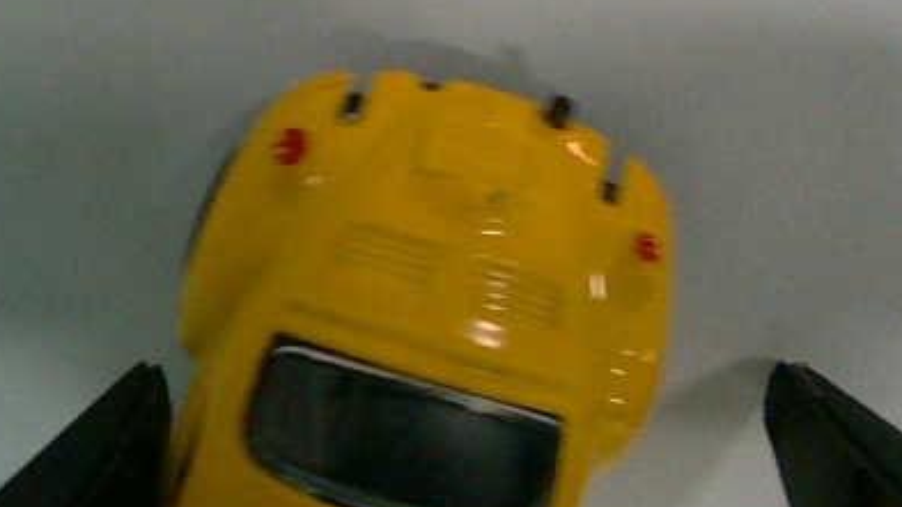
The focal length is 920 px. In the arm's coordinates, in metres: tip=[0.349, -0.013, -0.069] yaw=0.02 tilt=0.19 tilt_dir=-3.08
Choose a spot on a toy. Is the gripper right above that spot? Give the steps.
Toy: pixel (425, 315)
Going straight down, the gripper lands at: (451, 371)
Error right in the image ≈ -0.002 m
Error up in the image ≈ 0.021 m
Image right, in the arm's axes = (cos(yaw), sin(yaw)) = (cos(0.02), sin(0.02)) = (1.000, 0.020)
Image up, in the arm's axes = (-sin(yaw), cos(yaw)) = (-0.020, 1.000)
Move = error right × image right + error up × image up = -0.002 × (1.000, 0.020) + 0.021 × (-0.020, 1.000) = (-0.002, 0.021) m
Goal = tip + move = (0.349, -0.013) + (-0.002, 0.021) = (0.347, 0.008) m
Distance to move = √((-0.002)² + 0.021²) = 0.021 m
Lined up (within 0.02 m)? 0.021 ≥ 0.02, so no
